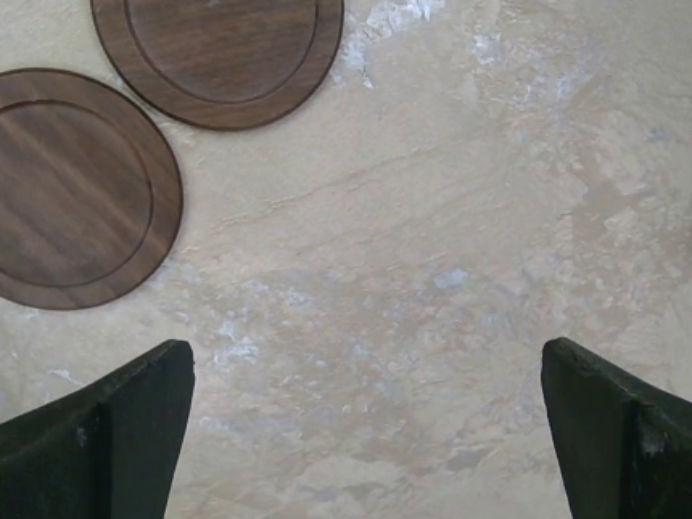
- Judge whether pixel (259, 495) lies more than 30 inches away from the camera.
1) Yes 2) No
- 2
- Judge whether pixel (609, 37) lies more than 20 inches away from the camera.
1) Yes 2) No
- 2
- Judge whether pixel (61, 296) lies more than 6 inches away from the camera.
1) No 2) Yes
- 2
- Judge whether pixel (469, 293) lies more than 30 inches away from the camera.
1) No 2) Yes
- 1
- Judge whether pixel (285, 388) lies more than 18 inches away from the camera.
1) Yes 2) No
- 2
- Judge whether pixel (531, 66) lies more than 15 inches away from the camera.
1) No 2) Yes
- 1
